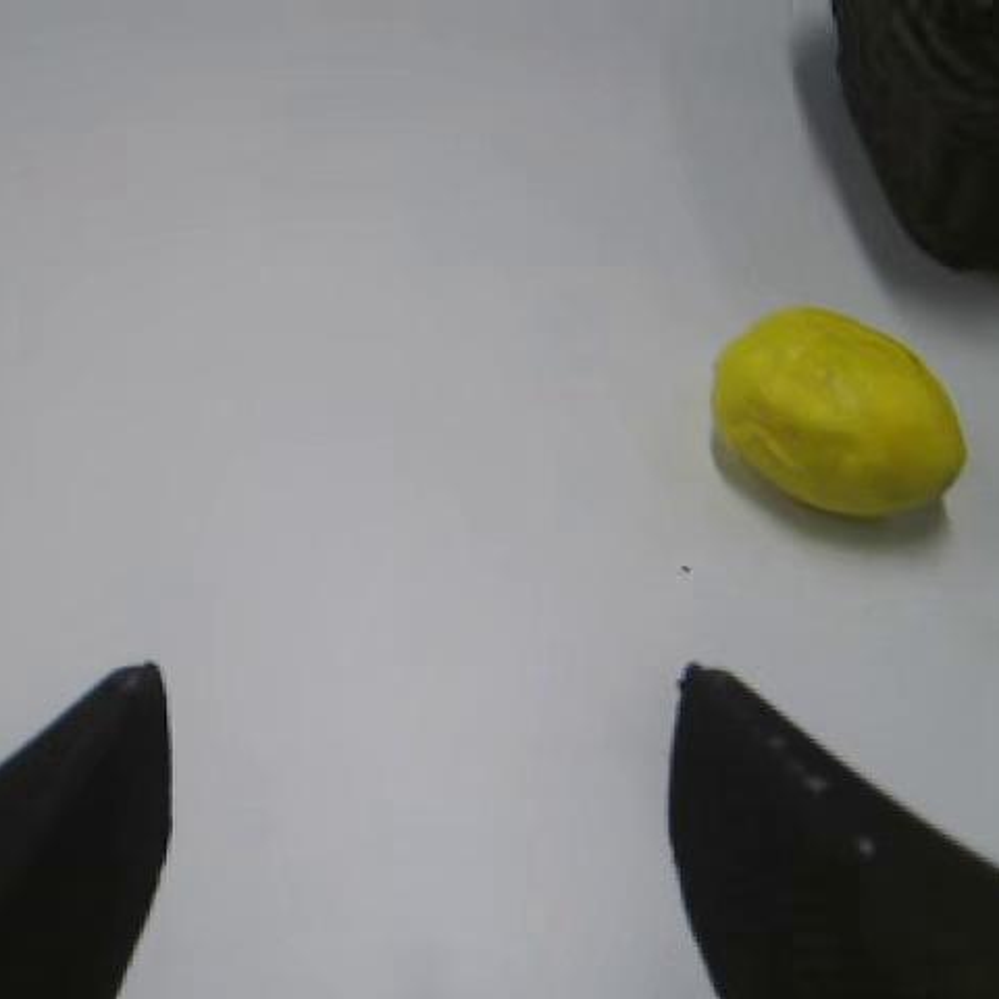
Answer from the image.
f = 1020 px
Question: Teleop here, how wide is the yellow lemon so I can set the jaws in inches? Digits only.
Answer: 2.3

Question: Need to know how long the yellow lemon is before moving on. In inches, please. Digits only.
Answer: 3.3

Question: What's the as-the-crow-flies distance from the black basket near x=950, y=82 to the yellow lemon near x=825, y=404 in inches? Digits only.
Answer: 5.1

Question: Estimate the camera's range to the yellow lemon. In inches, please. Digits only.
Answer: 13.1

